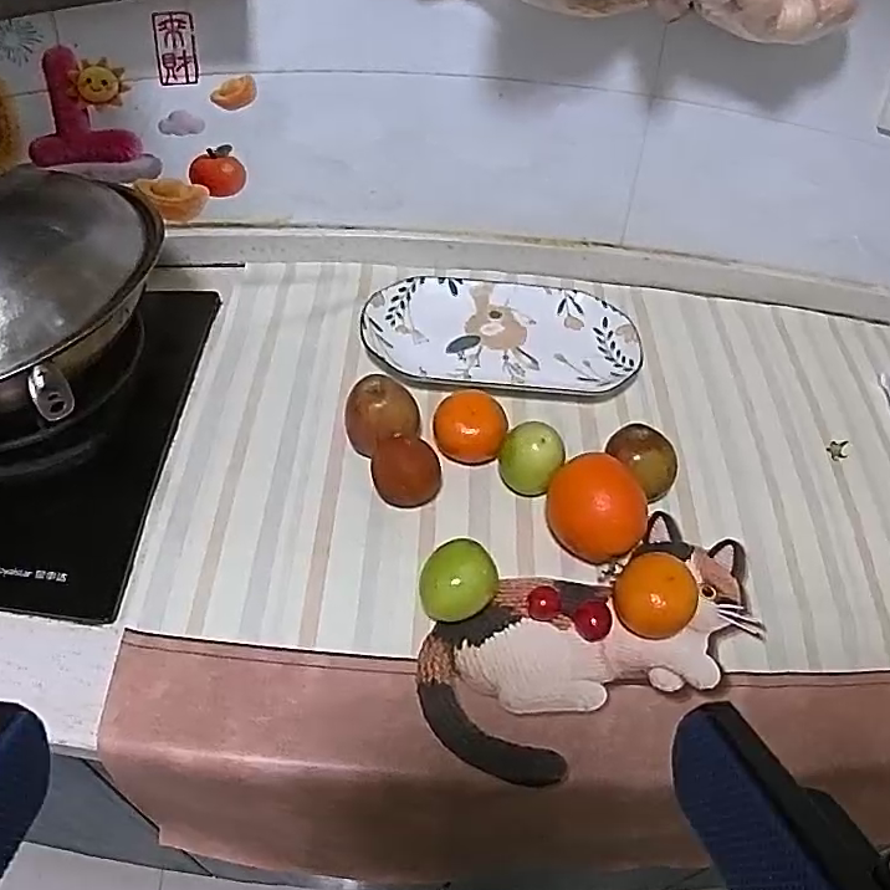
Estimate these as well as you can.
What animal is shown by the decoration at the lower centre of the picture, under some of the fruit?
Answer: Cat
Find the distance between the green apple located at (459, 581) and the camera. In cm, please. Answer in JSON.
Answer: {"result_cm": 53}
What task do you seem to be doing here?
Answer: Sorting or plating fruit
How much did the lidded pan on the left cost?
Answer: I can't tell its price
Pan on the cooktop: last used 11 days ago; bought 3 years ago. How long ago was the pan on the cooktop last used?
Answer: 11 days ago
